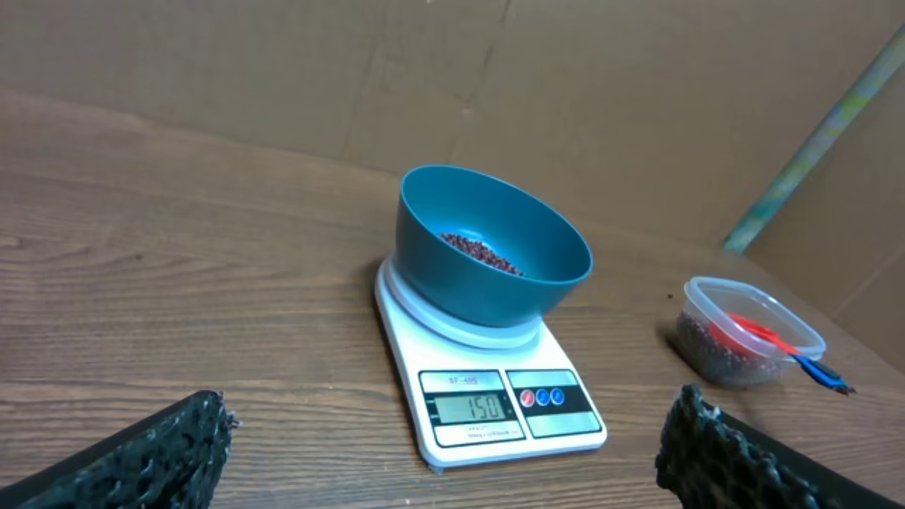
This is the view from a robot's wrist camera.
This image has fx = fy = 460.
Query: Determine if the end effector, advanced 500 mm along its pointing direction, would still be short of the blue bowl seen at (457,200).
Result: no
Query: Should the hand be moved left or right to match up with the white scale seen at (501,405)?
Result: right
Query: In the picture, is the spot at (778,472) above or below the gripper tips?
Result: below
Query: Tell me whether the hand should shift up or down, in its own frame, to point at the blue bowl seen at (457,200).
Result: down
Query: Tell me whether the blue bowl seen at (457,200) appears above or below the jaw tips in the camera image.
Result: above
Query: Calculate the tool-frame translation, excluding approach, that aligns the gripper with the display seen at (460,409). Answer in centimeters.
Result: right by 0.5 / down by 15.3
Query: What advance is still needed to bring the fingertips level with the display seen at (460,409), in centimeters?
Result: 15.7
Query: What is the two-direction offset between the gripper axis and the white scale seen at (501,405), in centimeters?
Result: right by 3.4 / down by 16.4
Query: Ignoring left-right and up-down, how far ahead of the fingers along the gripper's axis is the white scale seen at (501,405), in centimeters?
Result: 17.3
